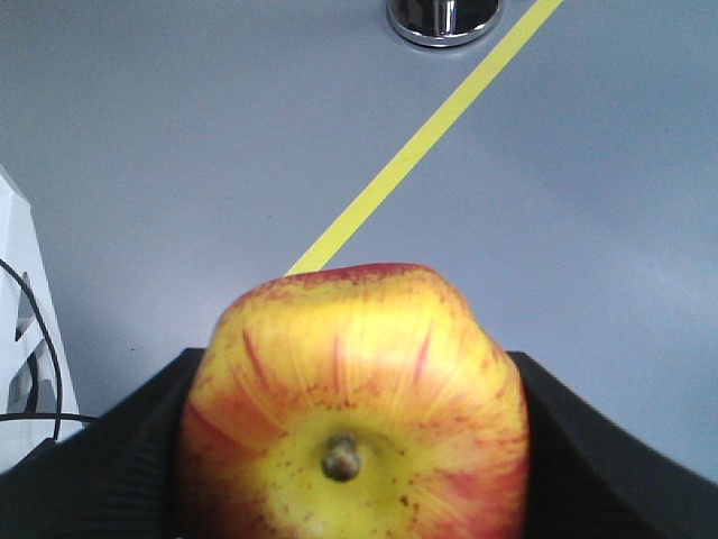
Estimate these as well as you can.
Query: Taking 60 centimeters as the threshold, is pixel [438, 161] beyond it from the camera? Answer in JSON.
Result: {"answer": true}
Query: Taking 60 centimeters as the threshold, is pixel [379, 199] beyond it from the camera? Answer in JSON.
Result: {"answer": true}
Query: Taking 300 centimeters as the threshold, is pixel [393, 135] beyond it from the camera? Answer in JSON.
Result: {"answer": false}
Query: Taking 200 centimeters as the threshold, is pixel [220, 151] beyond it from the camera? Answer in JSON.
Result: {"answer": false}
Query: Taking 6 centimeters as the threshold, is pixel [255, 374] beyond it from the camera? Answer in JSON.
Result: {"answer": true}
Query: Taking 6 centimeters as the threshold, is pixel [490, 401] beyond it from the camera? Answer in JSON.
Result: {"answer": true}
